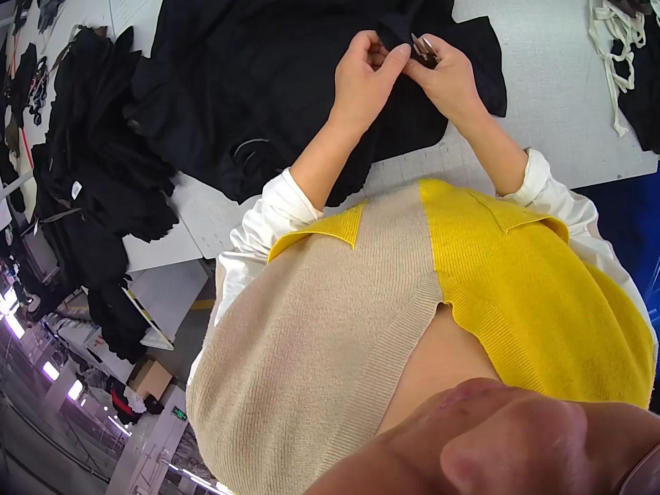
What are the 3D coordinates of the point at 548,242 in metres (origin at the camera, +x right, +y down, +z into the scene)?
(0.189, -0.002, 0.190)

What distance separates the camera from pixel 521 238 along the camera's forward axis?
20.4 cm

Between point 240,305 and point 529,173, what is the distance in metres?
0.325

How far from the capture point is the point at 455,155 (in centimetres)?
43.1

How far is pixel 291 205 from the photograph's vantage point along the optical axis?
0.302 meters

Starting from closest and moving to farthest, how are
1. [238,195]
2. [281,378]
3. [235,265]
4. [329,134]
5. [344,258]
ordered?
[281,378] < [344,258] < [329,134] < [235,265] < [238,195]

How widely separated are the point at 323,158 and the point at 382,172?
22.6cm

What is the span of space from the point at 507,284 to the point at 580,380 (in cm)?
10.1

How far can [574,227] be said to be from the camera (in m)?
0.239

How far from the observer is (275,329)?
0.645 ft

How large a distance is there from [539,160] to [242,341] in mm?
368

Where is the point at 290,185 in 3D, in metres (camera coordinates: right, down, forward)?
(-0.045, -0.069, 0.308)

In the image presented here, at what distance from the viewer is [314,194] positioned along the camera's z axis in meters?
0.309

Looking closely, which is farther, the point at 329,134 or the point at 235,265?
the point at 235,265

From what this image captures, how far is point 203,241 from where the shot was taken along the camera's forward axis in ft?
2.269

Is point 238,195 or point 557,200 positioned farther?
point 238,195

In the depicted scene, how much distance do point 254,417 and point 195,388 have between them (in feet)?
0.180

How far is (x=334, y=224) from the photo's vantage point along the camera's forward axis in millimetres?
268

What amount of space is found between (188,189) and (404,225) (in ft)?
1.835

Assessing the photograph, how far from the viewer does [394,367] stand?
0.171 metres

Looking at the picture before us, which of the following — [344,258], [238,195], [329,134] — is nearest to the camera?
[344,258]

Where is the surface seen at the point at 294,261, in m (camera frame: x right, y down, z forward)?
(-0.035, 0.014, 0.274)
